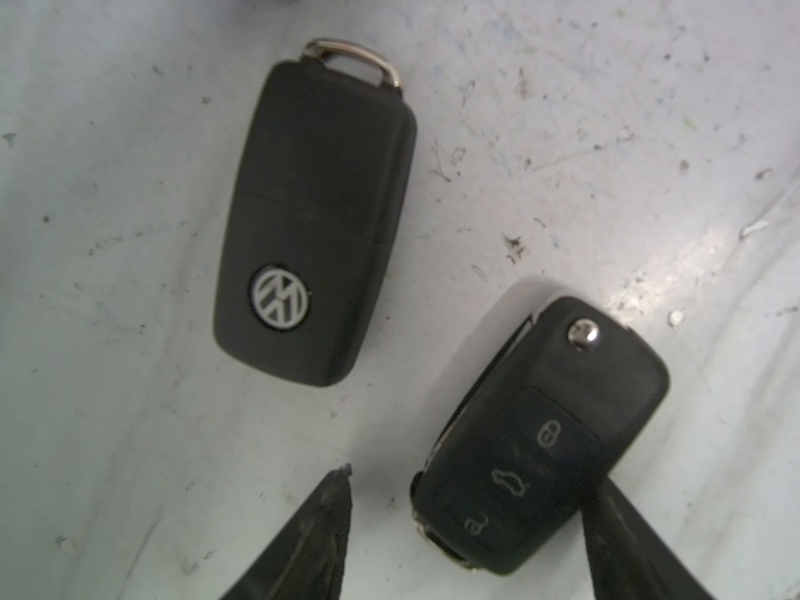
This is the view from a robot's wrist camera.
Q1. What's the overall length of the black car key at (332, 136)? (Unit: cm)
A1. Approximately 6.7 centimetres

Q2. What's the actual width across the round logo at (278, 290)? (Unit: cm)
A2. Approximately 1.3 centimetres

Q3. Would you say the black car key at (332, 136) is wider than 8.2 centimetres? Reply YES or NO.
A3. NO

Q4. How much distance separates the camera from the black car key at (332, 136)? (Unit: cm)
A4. Approximately 7.0 centimetres

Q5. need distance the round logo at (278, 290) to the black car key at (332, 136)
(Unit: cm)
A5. Approximately 3.1 centimetres

